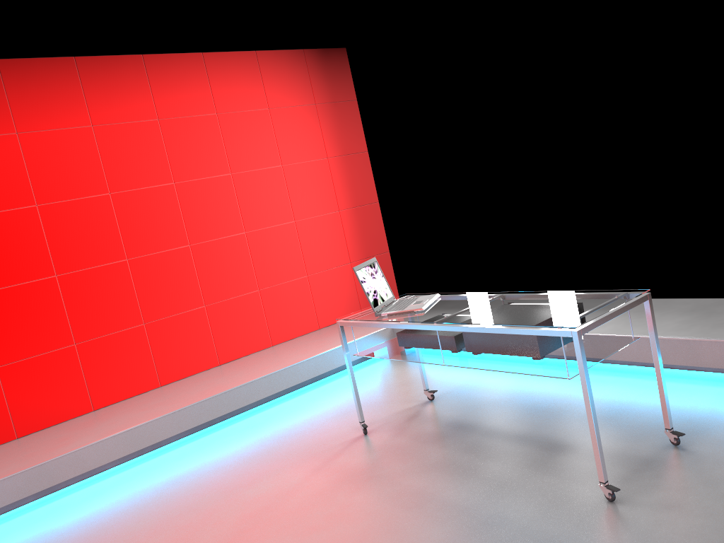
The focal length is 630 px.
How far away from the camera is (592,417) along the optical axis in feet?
7.71

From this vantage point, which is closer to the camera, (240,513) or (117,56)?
(240,513)

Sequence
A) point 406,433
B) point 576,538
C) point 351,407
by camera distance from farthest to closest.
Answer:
point 351,407, point 406,433, point 576,538

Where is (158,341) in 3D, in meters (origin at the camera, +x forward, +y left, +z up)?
(4.79, 1.55, -0.53)

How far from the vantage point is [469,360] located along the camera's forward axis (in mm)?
2907

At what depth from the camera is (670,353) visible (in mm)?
3347

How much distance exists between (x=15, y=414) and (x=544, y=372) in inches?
138

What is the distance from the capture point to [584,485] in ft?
8.32

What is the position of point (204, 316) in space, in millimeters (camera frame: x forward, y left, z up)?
(5020, 1259, -359)

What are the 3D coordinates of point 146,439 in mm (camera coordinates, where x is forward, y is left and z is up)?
(3915, 1344, -1048)

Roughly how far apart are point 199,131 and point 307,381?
2179 mm

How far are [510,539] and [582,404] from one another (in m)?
1.27

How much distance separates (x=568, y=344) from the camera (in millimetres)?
2824

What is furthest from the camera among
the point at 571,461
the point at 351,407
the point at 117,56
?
the point at 117,56

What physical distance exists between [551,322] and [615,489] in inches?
25.9

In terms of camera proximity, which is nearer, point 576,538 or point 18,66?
point 576,538

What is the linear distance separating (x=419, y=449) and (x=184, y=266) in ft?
8.49

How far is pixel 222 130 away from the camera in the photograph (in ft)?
17.0

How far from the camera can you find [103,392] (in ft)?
14.9

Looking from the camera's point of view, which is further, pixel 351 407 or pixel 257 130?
pixel 257 130

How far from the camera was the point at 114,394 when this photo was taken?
15.0 ft

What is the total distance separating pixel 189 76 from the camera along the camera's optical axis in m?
5.02

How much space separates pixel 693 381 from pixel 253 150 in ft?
12.2
